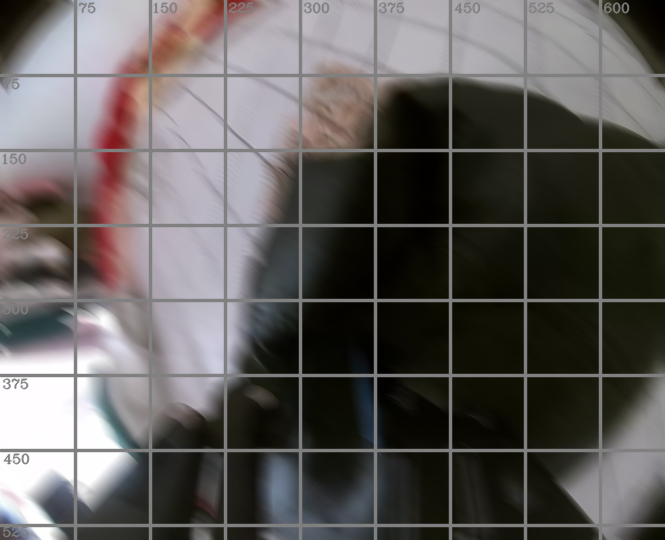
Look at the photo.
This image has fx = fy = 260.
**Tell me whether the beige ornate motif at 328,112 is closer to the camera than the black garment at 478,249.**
No

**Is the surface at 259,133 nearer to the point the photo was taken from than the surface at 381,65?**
No

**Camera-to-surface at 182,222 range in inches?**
10 inches from the camera.

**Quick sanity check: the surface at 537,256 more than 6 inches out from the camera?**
No

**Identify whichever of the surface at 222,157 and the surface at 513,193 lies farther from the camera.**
The surface at 222,157, it's more distant.

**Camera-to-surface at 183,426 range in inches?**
Roughly 3 inches from the viewpoint.

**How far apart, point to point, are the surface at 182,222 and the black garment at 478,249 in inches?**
roughly 11 inches

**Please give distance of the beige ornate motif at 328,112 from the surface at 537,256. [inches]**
Just about 6 inches.

